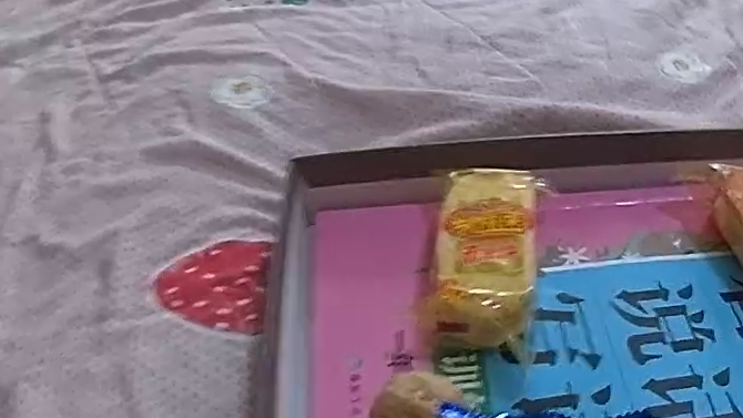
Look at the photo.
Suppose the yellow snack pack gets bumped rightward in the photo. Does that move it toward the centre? no
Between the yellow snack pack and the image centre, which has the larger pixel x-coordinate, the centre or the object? the object
